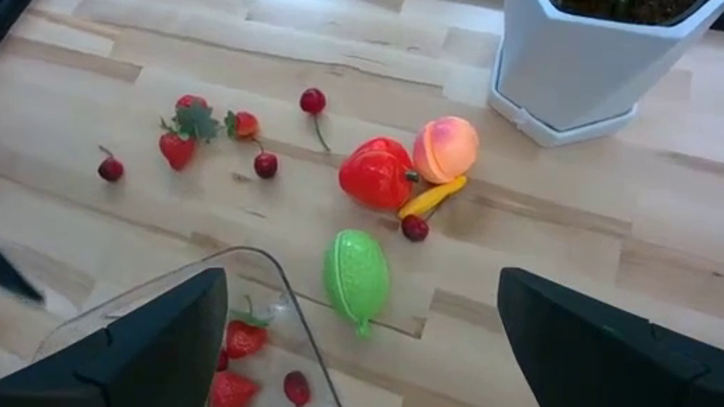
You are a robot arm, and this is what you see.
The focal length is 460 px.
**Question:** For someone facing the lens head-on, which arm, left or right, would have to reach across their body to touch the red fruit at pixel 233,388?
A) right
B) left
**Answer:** B

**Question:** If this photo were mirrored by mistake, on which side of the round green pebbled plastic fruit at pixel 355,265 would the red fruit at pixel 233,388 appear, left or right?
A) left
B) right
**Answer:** B

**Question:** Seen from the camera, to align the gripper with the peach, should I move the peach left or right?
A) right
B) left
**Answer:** B

